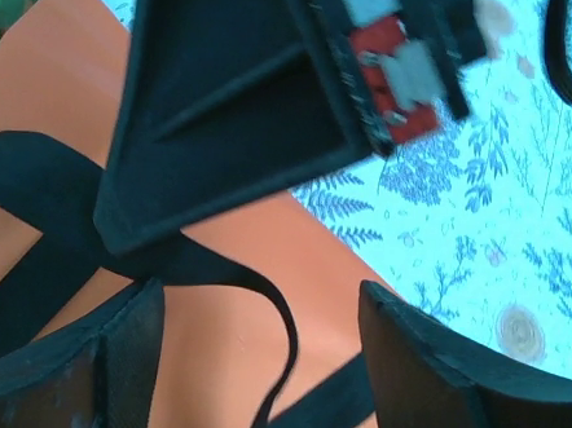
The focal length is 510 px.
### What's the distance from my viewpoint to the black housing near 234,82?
10.7 centimetres

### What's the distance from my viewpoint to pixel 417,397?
9.2 centimetres

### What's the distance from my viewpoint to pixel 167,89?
11.7 centimetres

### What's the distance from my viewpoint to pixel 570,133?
42.6 centimetres

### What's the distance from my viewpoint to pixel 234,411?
21.3 centimetres

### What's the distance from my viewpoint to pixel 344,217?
31.3 centimetres

